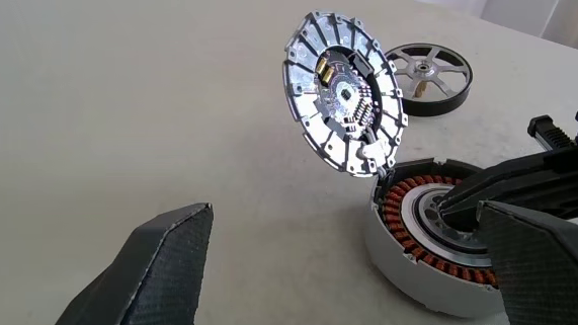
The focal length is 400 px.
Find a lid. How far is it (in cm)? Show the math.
Location: (342, 104)
Edges: (321, 12), (365, 176)
Size in the image = √((365 - 321)² + (176 - 12)²) = 170 px
Physical size ≈ 8.1 cm
Depth = focal length × physical size / size in the image = 400 × 8.1 / 170 = 19.1 cm
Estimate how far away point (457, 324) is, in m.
0.179
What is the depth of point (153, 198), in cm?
21.6
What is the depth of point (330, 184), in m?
0.244
